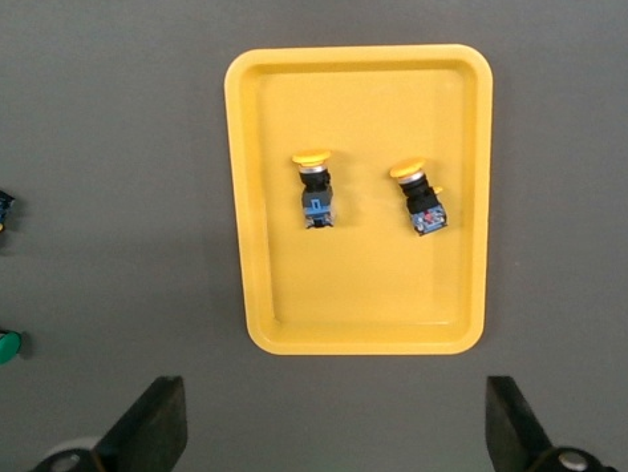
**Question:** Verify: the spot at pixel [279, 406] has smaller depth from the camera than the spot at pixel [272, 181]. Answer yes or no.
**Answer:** no

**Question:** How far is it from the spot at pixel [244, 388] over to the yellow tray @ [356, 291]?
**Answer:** The distance is about 19.5cm.

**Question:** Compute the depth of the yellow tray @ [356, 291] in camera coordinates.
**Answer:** Roughly 60.0cm from the viewpoint.

